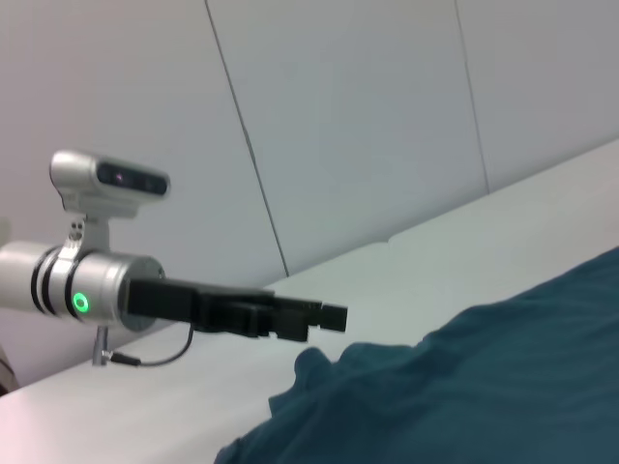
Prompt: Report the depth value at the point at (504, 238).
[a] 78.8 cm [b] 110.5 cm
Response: a

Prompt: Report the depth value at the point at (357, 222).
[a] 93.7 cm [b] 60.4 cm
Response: a

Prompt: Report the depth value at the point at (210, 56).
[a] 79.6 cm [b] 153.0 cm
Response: a

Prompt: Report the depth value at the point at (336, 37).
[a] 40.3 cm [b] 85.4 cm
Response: b

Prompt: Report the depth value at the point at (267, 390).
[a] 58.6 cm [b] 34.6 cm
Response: a

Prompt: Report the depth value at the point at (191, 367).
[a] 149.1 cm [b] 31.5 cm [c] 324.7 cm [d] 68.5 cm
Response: d

